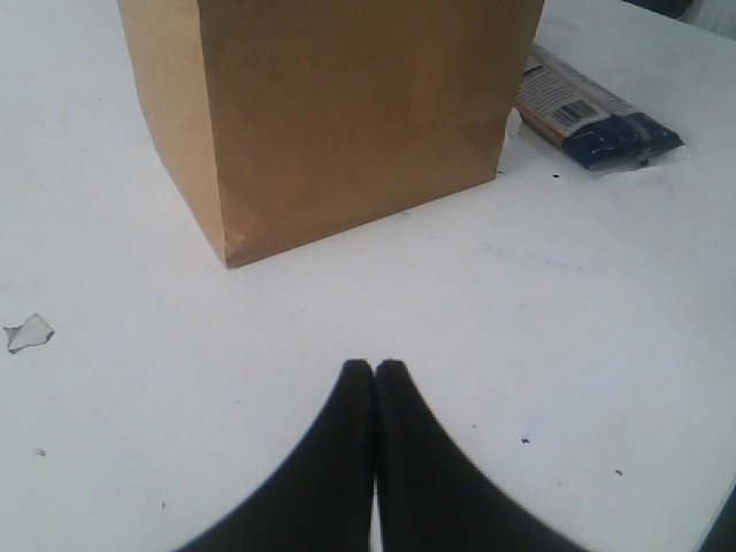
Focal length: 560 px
The actual distance between pixel (x=56, y=160) and pixel (x=390, y=513) is close to 41.1 cm.
The range from the camera to pixel (x=56, y=160) is 40.3 cm.
By my estimate, pixel (x=390, y=513) is 7.0 cm from the camera.
Out of pixel (x=327, y=263) and pixel (x=524, y=449), closest to the camera is pixel (x=524, y=449).
Pixel (x=168, y=380) lies at roughly 27.5 cm from the camera.
